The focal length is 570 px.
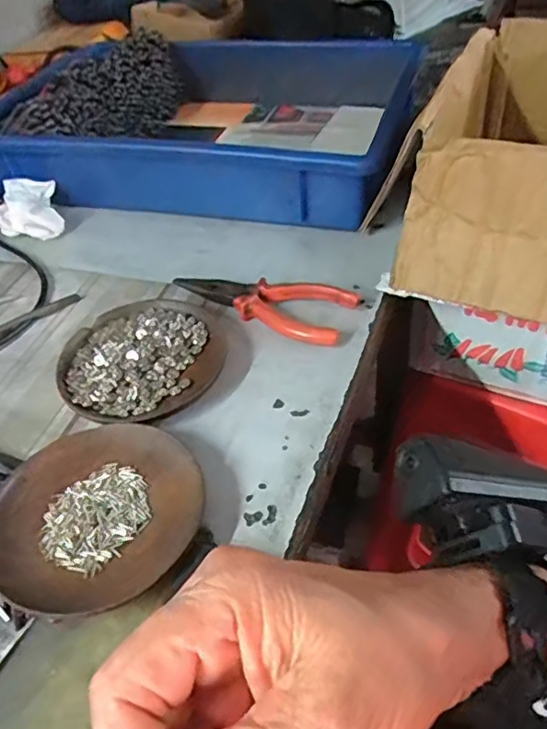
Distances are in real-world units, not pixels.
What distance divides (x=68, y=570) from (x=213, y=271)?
0.897 ft

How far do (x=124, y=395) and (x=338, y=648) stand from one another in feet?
0.816

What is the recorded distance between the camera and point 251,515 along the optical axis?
1.036 feet

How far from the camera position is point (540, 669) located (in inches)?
7.59

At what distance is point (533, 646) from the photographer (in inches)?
7.70

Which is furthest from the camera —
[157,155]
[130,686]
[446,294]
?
[157,155]

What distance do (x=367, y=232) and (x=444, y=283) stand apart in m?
0.111

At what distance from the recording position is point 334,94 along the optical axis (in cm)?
68.9

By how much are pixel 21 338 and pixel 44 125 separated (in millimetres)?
216

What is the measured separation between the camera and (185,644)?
0.492 feet

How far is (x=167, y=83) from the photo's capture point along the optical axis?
69.5cm

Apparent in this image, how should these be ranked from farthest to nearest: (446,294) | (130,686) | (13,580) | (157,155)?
(157,155)
(446,294)
(13,580)
(130,686)

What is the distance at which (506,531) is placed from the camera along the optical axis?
0.201 meters

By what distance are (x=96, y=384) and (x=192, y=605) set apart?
247mm

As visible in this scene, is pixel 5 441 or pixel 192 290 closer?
pixel 5 441

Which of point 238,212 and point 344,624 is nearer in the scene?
point 344,624

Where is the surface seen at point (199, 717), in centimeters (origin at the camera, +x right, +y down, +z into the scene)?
(-2.2, 10.3, 16.6)

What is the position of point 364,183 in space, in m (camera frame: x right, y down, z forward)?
(0.074, -0.148, 0.469)

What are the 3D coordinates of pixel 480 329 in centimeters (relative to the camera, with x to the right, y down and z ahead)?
(17.5, -2.9, 48.3)

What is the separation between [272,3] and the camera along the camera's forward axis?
72.4cm

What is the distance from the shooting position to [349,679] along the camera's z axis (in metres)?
0.150

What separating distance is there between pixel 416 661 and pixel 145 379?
10.29 inches

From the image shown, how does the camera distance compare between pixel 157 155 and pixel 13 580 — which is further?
pixel 157 155
